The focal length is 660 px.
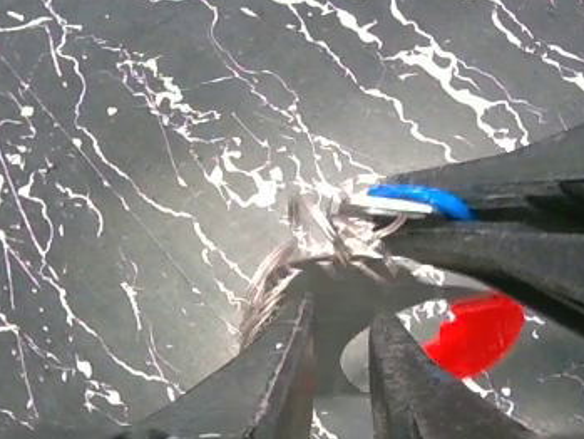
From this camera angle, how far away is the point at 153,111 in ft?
1.282

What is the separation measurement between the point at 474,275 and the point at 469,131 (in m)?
0.256

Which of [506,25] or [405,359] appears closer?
[405,359]

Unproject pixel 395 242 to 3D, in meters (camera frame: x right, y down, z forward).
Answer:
(0.024, 0.005, 0.151)

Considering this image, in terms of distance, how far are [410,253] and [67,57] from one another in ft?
1.033

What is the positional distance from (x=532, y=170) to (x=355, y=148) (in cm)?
25.2

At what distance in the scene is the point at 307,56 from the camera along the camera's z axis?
398 millimetres

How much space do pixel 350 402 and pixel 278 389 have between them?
26.3 centimetres

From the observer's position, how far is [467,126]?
15.04 inches

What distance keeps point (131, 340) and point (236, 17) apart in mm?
201

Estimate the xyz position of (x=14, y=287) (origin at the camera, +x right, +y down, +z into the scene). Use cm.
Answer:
(-14.9, 3.7, 36.4)

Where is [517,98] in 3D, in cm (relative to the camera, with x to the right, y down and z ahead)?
(13.6, -7.3, 38.6)

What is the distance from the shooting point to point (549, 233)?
0.125 m

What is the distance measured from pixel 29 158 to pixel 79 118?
0.118 feet

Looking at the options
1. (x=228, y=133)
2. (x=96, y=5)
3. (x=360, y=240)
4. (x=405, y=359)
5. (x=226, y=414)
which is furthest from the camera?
(x=96, y=5)

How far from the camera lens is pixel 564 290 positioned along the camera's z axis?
0.120 metres

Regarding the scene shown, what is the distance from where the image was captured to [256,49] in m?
0.400

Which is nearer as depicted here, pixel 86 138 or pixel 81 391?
pixel 81 391

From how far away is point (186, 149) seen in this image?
0.383 m

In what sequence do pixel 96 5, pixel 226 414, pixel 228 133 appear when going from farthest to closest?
pixel 96 5, pixel 228 133, pixel 226 414

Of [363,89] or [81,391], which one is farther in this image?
[363,89]

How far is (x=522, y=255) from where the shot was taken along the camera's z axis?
128 mm

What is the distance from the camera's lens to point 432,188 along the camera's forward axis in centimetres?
14.5
